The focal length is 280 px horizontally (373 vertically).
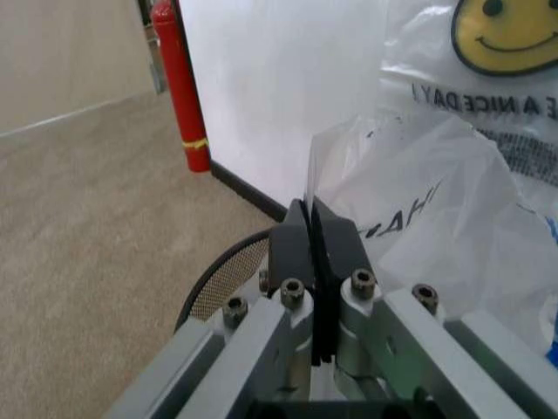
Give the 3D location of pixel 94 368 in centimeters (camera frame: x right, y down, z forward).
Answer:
(-36.7, 23.8, 56.8)

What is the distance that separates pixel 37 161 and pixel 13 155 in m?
0.215

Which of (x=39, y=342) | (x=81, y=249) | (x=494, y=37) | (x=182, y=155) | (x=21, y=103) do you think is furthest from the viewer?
(x=21, y=103)

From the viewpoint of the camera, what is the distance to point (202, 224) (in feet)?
2.798

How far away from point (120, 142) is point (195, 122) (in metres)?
0.602

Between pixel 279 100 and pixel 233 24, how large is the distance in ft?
0.592

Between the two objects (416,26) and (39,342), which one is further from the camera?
(39,342)

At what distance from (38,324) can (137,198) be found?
0.413m

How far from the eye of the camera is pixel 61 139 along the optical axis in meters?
1.471

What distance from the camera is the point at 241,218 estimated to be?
85.0 centimetres

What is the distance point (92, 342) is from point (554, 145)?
0.813 metres

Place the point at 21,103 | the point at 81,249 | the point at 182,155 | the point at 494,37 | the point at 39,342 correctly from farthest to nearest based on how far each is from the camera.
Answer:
1. the point at 21,103
2. the point at 182,155
3. the point at 81,249
4. the point at 39,342
5. the point at 494,37

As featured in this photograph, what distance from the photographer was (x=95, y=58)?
170.7cm

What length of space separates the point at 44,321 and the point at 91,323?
0.123 meters

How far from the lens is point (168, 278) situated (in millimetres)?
719

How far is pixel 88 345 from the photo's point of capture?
607 mm

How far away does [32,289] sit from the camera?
737 mm

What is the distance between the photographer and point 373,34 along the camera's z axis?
16.76 inches

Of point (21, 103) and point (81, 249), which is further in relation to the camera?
point (21, 103)

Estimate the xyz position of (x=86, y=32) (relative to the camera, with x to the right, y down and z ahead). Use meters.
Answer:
(-1.110, -0.786, 1.645)

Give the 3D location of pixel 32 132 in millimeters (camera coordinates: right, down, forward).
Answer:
(-1393, -340, 1605)

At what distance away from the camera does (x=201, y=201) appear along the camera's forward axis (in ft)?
3.073

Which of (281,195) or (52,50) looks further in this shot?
(52,50)
